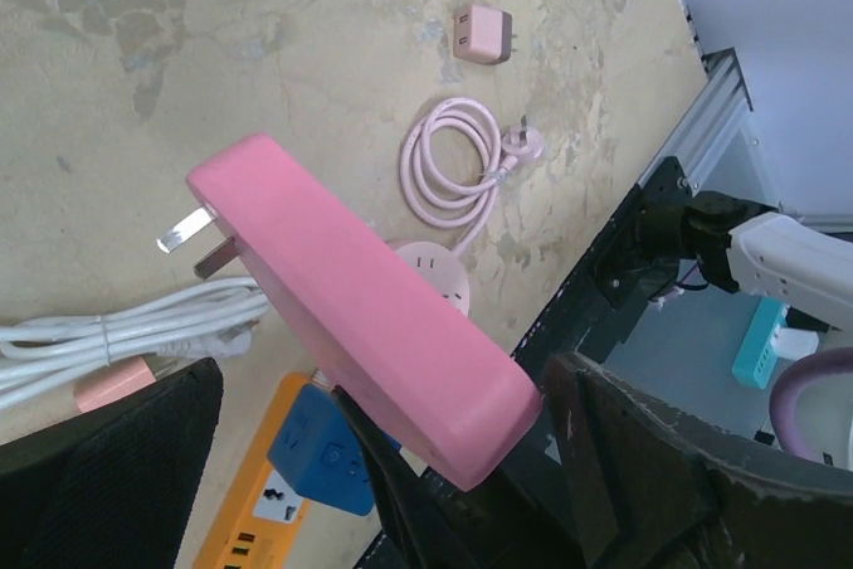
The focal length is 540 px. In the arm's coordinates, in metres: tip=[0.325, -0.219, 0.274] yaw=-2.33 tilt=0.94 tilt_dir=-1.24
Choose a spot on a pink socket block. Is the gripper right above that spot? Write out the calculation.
Pink socket block: pixel (440, 387)
Spot straight below the gripper: (200, 291)
Gap right in the picture ≈ 0.001 m
Gap up in the picture ≈ -0.003 m
Picture right, in the arm's axes = (cos(yaw), sin(yaw)) = (cos(-2.33), sin(-2.33)) = (-0.688, -0.725)
Picture up, in the arm's axes = (-sin(yaw), cos(yaw)) = (0.725, -0.688)
Move = gap right · picture right + gap up · picture up = 0.001 · (-0.688, -0.725) + (-0.003) · (0.725, -0.688) = (-0.003, 0.001) m
New position = tip + move = (0.325, -0.219) + (-0.003, 0.001) = (0.322, -0.218) m
Distance to move = √((-0.003)² + 0.001²) = 0.003 m
Lined up (within 0.02 m)? 0.003 < 0.02, so yes
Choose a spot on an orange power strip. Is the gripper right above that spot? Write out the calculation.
Orange power strip: pixel (247, 543)
Spot straight below the gripper: (200, 291)
Gap right in the picture ≈ 0.026 m
Gap up in the picture ≈ -0.174 m
Picture right, in the arm's axes = (cos(yaw), sin(yaw)) = (cos(-2.33), sin(-2.33)) = (-0.688, -0.725)
Picture up, in the arm's axes = (-sin(yaw), cos(yaw)) = (0.725, -0.688)
Move = gap right · picture right + gap up · picture up = 0.026 · (-0.688, -0.725) + (-0.174) · (0.725, -0.688) = (-0.144, 0.101) m
New position = tip + move = (0.325, -0.219) + (-0.144, 0.101) = (0.181, -0.118) m
Distance to move = √((-0.144)² + 0.101²) = 0.176 m
Lined up (within 0.02 m)? 0.176 ≥ 0.02, so no
